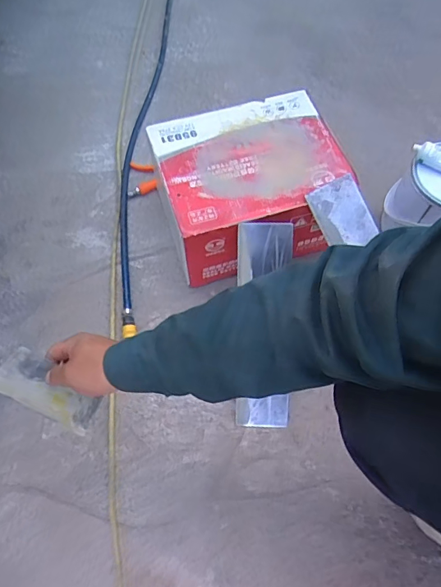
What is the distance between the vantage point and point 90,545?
0.66 m

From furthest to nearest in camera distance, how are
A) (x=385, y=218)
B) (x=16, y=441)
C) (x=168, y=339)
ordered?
(x=385, y=218) → (x=16, y=441) → (x=168, y=339)

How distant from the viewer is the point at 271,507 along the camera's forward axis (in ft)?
2.25

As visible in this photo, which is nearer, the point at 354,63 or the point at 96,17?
the point at 354,63

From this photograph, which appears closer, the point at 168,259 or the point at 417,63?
the point at 168,259

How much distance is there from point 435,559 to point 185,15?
133.3 cm

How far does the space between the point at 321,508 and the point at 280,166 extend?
564mm

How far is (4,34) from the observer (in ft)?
3.82

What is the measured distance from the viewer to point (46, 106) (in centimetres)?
107.4

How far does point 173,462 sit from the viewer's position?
71.2 cm

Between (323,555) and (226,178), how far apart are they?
619 millimetres

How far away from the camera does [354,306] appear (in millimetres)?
341

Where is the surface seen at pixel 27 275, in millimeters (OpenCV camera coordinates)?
(-382, -36, 858)

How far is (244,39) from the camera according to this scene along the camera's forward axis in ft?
3.82

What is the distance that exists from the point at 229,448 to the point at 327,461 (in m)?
0.16

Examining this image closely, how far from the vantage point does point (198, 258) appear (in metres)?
0.77

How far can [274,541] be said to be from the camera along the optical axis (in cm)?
66.7

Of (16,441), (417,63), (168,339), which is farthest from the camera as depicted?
(417,63)

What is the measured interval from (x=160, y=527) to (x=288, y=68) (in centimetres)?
102.5

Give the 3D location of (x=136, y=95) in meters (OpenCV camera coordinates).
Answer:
(-0.205, -0.484, 1.059)

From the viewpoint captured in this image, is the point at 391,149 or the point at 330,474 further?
the point at 391,149

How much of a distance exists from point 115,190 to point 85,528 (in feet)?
2.12

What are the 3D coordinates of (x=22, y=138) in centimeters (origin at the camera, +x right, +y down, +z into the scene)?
(-46.8, -36.6, 102.3)
